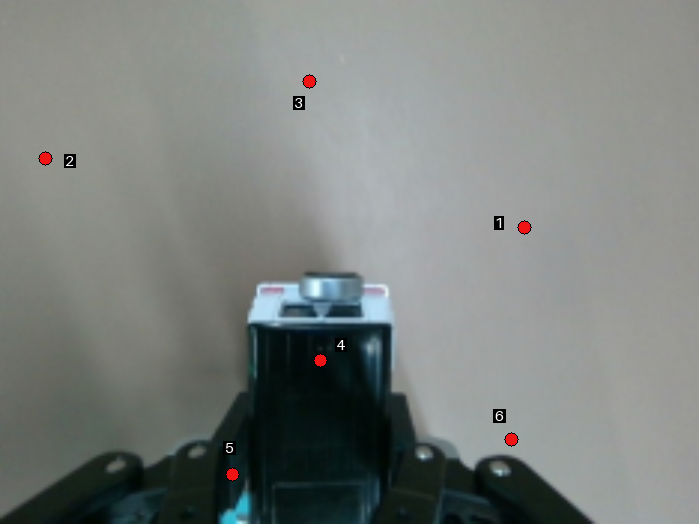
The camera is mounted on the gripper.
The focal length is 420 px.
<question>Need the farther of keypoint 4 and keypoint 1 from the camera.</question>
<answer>keypoint 1</answer>
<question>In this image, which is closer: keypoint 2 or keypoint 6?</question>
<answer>keypoint 2</answer>
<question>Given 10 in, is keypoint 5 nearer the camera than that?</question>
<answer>yes</answer>
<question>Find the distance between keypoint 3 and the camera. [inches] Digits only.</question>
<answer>11.2</answer>
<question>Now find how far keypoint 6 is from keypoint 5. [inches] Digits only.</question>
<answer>10.4</answer>
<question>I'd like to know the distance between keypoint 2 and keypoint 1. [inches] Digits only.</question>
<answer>13.1</answer>
